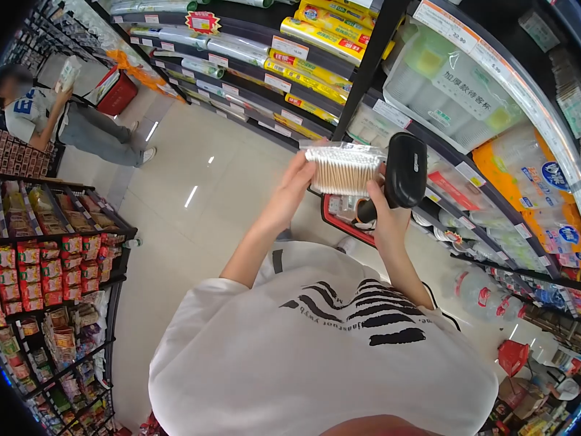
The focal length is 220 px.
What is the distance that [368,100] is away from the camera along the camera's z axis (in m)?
0.463

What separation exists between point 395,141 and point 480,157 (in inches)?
13.49

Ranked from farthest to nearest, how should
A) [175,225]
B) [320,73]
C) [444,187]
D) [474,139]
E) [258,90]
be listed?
[175,225] > [258,90] > [444,187] > [320,73] > [474,139]

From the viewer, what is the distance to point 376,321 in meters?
0.256

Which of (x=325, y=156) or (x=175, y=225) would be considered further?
(x=175, y=225)

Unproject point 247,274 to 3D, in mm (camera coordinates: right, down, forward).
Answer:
(-76, 98, 379)

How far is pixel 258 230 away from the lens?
0.327 m

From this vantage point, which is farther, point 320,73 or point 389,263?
point 320,73

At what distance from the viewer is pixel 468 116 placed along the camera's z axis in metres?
0.311

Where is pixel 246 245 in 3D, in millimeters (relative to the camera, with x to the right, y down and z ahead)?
(-70, 42, 344)

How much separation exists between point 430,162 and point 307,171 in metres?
0.470

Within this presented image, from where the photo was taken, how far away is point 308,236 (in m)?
1.492

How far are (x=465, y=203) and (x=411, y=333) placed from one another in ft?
2.198

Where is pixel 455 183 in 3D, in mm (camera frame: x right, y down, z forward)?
(534, -111, 574)

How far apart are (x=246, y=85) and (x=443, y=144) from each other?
79.6 cm

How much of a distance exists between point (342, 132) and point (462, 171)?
1.280ft

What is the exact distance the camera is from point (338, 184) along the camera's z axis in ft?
1.075

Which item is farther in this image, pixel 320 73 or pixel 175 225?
pixel 175 225

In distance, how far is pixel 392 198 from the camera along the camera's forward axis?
271 millimetres

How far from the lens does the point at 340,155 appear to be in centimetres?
29.2

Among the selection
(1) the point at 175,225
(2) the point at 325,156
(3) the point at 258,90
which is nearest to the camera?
(2) the point at 325,156

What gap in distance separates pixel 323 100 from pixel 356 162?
0.417m

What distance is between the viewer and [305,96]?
2.037 ft
